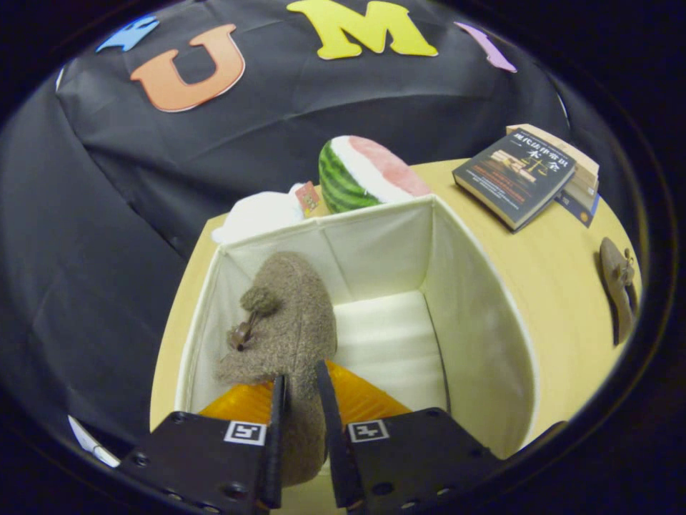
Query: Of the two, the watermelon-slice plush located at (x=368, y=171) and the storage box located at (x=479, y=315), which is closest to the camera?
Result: storage box
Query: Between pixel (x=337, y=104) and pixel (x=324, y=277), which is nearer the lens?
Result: pixel (x=324, y=277)
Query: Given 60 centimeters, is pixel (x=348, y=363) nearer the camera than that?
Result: Yes
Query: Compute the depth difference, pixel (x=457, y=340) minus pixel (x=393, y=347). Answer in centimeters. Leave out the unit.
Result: -7.1
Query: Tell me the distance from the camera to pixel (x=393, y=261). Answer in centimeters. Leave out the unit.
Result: 23.0
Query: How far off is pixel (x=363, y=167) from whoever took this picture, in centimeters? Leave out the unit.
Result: 28.0
